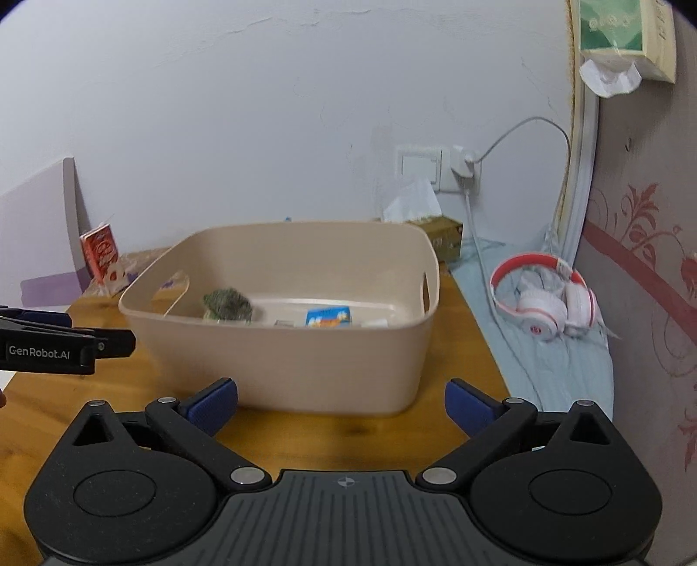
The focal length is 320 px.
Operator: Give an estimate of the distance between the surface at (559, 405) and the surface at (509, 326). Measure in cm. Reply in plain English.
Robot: About 15.8cm apart.
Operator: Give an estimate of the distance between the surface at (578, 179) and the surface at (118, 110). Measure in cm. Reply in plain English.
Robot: About 104.6cm apart.
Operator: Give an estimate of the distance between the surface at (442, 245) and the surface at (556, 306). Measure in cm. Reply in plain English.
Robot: About 21.7cm apart.
